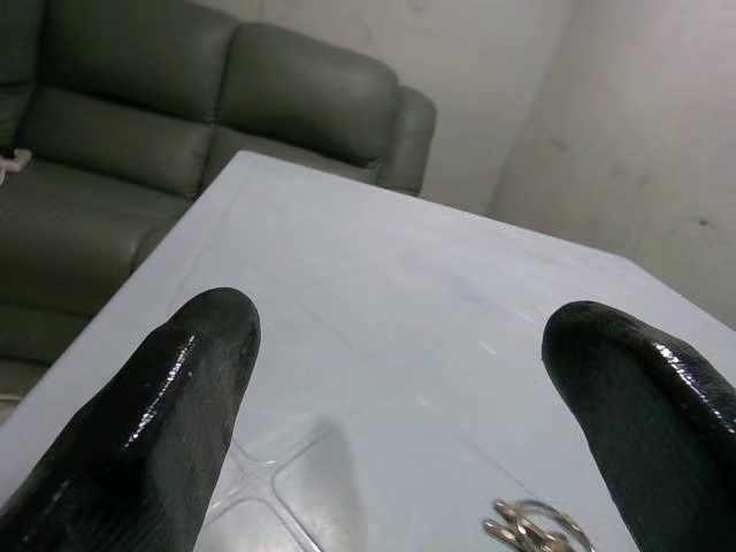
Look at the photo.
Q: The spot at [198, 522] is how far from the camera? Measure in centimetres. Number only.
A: 7.4
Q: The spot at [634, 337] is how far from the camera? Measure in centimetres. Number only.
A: 7.6
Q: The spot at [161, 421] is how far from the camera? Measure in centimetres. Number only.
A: 6.0
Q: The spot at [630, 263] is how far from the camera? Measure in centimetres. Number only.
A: 88.7
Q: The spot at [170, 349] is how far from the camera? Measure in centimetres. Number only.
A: 7.1
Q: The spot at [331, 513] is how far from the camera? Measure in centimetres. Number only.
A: 18.0
